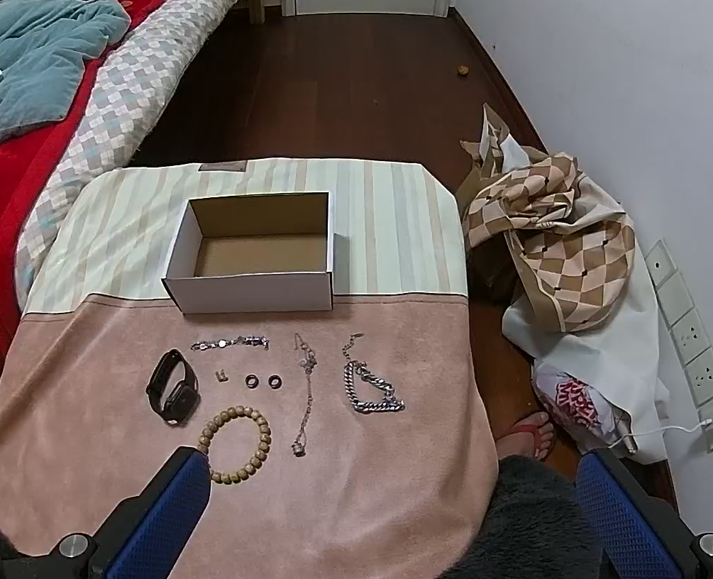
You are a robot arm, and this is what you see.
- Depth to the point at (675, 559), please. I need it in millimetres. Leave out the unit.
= 52
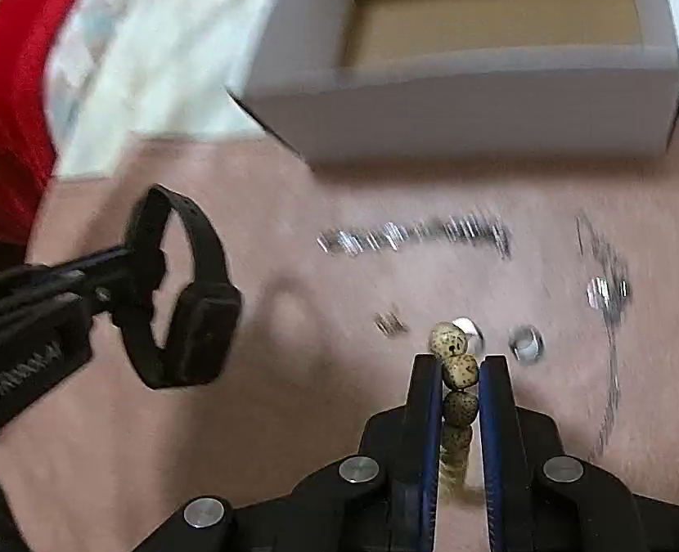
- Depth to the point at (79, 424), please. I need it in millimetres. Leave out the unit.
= 290
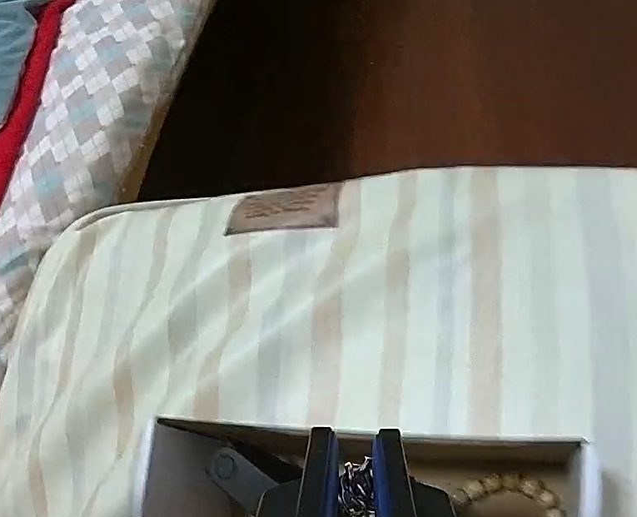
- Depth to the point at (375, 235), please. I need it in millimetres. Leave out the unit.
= 280
